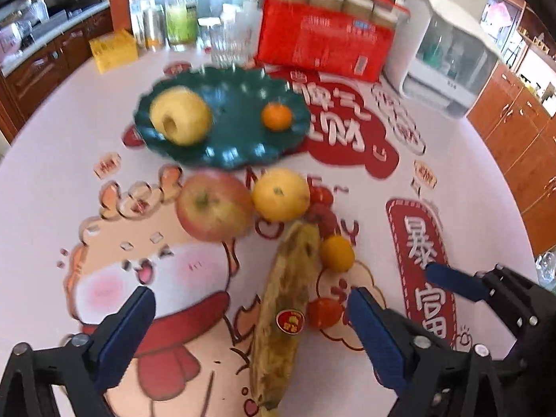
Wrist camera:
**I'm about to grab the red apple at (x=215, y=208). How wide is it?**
~6.5cm

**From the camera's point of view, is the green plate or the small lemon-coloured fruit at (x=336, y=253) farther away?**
the green plate

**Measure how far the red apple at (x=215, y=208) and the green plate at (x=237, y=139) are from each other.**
~13.8cm

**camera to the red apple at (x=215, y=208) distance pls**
~18.7cm

